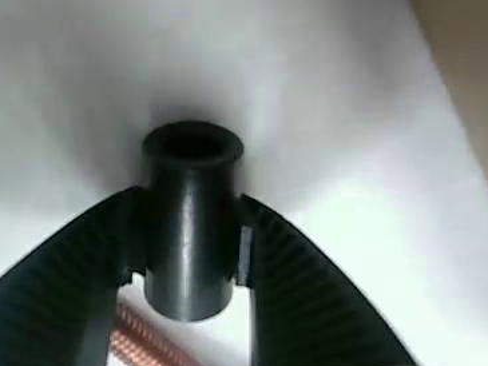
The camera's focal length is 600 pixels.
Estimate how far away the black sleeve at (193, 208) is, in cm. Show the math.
Physical size ≈ 3.6 cm
Endpoints: (193, 120), (193, 321)
Size in the image = 321 - 120 = 201 px
Distance = focal length · physical size / size in the image = 600 · 3.6 / 201 = 10.7 cm
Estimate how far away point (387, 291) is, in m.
0.120
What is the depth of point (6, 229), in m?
0.117
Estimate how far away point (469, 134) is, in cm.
10.3
